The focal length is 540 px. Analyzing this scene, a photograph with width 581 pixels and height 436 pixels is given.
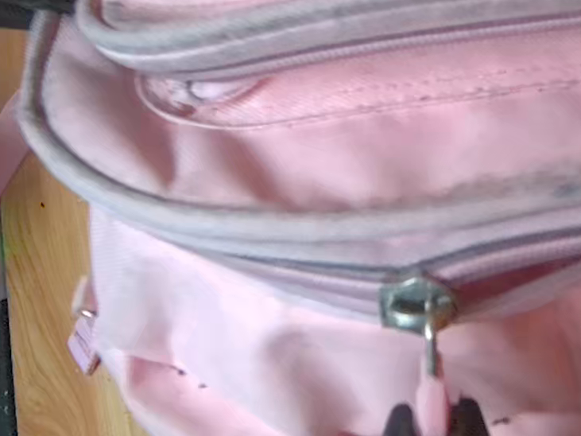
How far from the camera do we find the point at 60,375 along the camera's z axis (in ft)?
1.167

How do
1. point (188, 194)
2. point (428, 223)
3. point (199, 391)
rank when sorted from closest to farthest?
point (428, 223), point (188, 194), point (199, 391)

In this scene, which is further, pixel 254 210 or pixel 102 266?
pixel 102 266

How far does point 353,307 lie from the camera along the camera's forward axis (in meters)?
0.109

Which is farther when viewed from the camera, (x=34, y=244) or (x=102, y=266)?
(x=34, y=244)

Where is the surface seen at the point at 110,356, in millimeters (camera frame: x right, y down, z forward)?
(-43, 31, 161)

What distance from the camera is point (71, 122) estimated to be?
13.5 centimetres

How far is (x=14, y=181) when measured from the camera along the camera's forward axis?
0.440 meters

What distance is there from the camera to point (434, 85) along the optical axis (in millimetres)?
103

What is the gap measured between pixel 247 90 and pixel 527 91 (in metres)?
0.062

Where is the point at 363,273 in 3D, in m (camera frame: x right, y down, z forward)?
(0.014, 0.009, 0.104)

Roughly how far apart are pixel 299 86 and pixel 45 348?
298 millimetres

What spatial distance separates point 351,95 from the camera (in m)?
0.111

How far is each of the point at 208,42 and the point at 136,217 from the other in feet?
0.122

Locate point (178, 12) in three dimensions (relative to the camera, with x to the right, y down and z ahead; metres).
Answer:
(-0.025, -0.045, 0.130)

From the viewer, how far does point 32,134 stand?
0.461ft

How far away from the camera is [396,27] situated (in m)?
0.106

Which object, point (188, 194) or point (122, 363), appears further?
point (122, 363)

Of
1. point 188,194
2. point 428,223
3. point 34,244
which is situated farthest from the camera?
point 34,244

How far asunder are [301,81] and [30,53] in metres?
0.080

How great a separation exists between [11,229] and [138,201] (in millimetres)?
336

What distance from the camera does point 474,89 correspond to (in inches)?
3.94
